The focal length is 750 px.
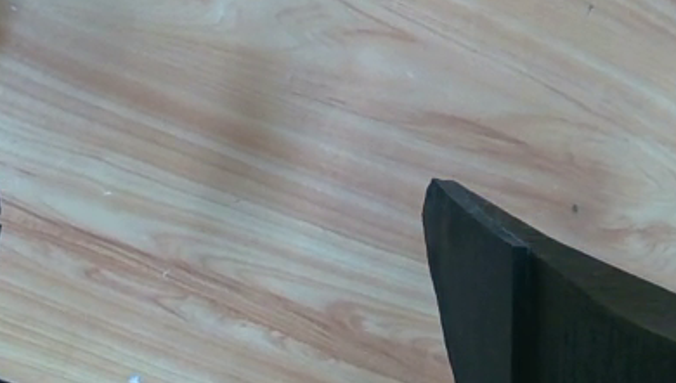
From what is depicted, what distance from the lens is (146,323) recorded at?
0.296 metres

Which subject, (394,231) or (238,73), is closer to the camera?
(238,73)

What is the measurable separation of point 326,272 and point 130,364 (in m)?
0.086

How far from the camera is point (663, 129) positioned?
1.062 ft

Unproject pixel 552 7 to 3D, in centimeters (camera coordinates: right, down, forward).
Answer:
(8.4, -7.4, 30.4)

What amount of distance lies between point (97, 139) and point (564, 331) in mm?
222

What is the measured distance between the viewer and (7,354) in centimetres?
28.7

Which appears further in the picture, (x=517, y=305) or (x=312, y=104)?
(x=312, y=104)

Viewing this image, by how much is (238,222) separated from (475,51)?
116mm

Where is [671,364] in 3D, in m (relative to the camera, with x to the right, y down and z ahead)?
(0.029, 0.015, 0.072)

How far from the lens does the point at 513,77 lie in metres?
0.306

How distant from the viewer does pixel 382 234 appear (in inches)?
12.14

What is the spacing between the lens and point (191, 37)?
0.277 meters

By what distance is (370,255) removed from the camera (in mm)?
309

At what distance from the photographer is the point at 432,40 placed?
29.7cm

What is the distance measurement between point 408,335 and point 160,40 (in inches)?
6.12

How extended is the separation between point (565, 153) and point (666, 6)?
0.072 meters

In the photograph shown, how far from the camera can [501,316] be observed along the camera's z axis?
113mm

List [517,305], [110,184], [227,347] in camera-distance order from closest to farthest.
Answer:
[517,305] < [110,184] < [227,347]

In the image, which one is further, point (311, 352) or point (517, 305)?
point (311, 352)

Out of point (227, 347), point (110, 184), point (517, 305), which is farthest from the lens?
point (227, 347)

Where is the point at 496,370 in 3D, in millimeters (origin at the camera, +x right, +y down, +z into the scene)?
(22, 26, 116)

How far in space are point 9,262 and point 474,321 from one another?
0.214m
